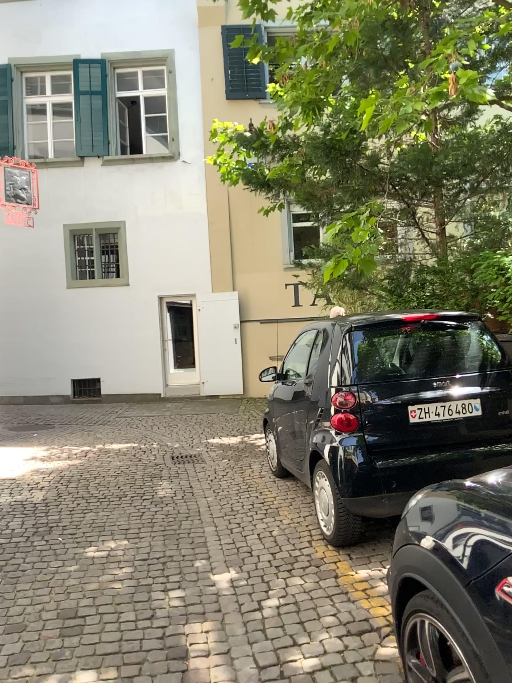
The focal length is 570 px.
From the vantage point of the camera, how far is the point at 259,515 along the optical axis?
451 cm

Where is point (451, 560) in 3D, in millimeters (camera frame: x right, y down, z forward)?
(574, 654, 1686)

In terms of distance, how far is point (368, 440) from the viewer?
3551 mm

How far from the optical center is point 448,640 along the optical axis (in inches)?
65.8

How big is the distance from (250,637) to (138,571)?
1.08 meters

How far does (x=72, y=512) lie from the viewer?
4.67 meters

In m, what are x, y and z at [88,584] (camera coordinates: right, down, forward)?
(-0.99, 1.44, 3.34)

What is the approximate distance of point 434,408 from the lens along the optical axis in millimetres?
3670

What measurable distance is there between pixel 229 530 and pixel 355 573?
1.19 meters

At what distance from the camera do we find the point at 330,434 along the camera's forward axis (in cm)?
377

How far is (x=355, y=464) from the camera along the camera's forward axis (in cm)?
350

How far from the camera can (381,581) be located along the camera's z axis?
317 centimetres

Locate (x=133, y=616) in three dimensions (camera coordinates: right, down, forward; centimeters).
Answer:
(-64, 144, 295)

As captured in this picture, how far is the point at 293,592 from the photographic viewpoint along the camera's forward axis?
313 centimetres
